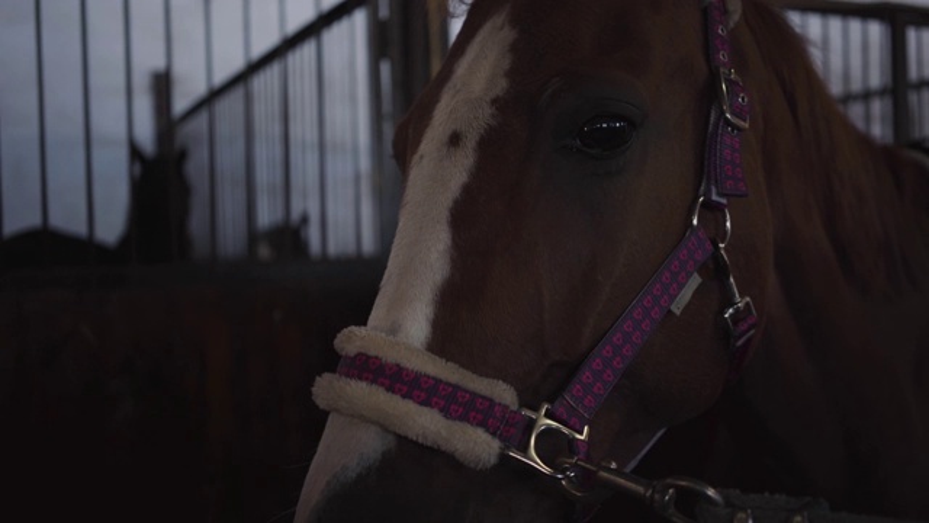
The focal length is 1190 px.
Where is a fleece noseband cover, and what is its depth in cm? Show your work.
Position in the image: (408, 410)
Edges: (340, 366), (501, 443)
Size in pixels = sqrt((501 - 340)^2 + (443 - 366)^2) = 178 px
Real size: about 12.6 cm
Depth = focal length * real size / size in pixels = 1190 * 12.6 / 178 = 84.2 cm
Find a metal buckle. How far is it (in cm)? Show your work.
Position in the image: (534, 435)
Edges: (536, 469), (550, 406)
Size in pixels = sqrt((550 - 536)^2 + (469 - 406)^2) = 65 px
Real size: about 4.7 cm
Depth = focal length * real size / size in pixels = 1190 * 4.7 / 65 = 86.0 cm
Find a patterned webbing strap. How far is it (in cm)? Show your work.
Position in the image: (630, 333)
Edges: (562, 422), (704, 233)
Size in pixels = sqrt((704 - 562)^2 + (422 - 233)^2) = 236 px
Real size: about 18.0 cm
Depth = focal length * real size / size in pixels = 1190 * 18.0 / 236 = 90.8 cm
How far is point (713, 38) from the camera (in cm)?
98.9
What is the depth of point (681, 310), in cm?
94.2
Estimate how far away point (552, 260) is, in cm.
89.2
